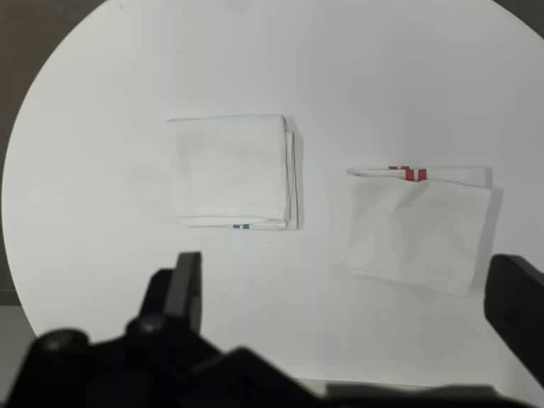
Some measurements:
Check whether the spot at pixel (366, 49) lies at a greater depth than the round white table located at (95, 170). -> Nope
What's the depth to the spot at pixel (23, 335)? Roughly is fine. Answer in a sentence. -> The range from the camera to the spot at pixel (23, 335) is 66 inches.
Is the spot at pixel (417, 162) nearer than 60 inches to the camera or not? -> Yep
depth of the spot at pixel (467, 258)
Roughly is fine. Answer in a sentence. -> The camera's distance to the spot at pixel (467, 258) comes out to 26 inches.
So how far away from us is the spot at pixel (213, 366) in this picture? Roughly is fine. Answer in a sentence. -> The camera is separated from the spot at pixel (213, 366) by 4 inches.
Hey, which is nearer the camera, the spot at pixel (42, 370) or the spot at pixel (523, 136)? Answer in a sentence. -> Of the spot at pixel (42, 370) and the spot at pixel (523, 136), the one in front from the camera's view is the spot at pixel (42, 370).
